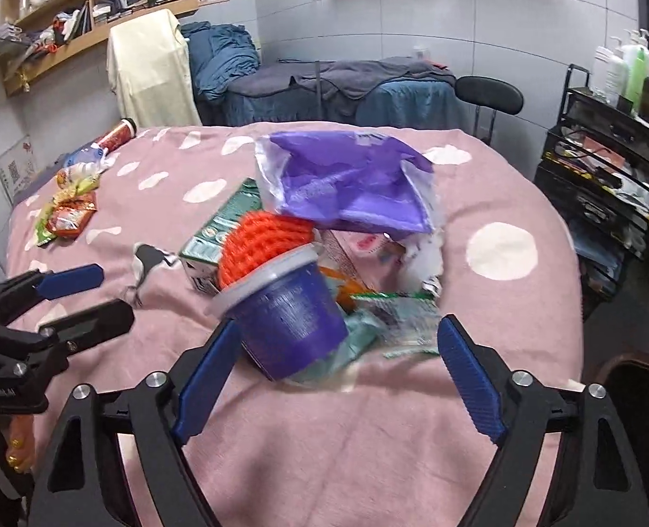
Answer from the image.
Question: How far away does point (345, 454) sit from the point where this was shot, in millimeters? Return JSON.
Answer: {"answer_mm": 126}

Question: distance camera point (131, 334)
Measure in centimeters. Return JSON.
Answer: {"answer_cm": 20.1}

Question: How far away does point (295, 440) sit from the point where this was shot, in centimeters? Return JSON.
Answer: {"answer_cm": 13.4}

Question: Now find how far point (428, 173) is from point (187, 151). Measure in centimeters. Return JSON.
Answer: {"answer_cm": 57.1}

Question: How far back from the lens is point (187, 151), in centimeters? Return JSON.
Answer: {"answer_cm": 58.5}

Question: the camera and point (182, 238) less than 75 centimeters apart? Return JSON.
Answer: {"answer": true}

